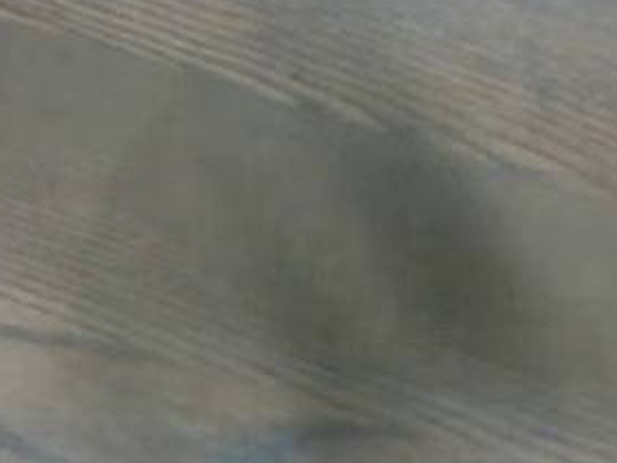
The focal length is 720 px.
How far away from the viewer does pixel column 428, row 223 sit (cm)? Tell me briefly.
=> Its depth is about 43.6 cm.
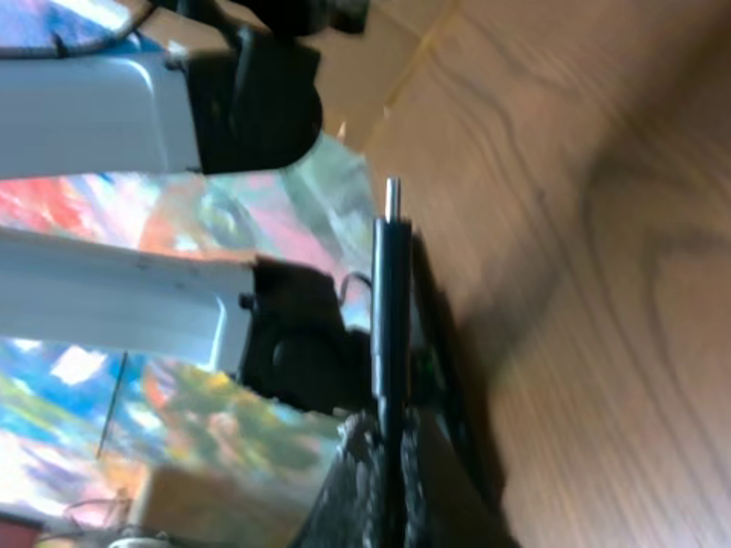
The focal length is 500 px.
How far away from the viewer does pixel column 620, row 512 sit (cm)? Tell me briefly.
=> Its depth is about 23.2 cm.
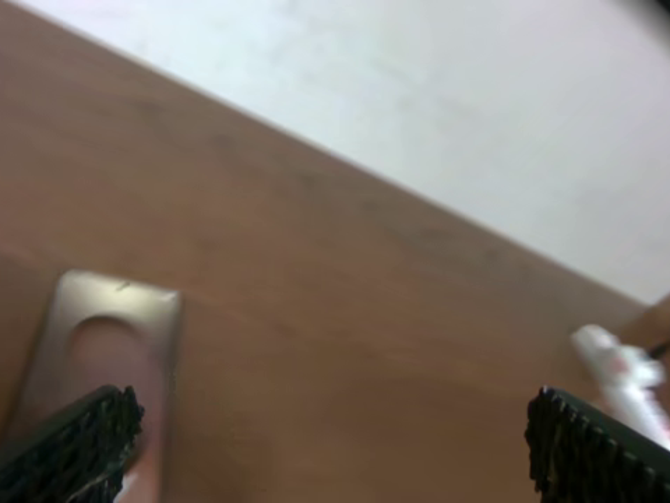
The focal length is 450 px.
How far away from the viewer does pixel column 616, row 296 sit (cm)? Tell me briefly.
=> Its depth is about 92.9 cm.
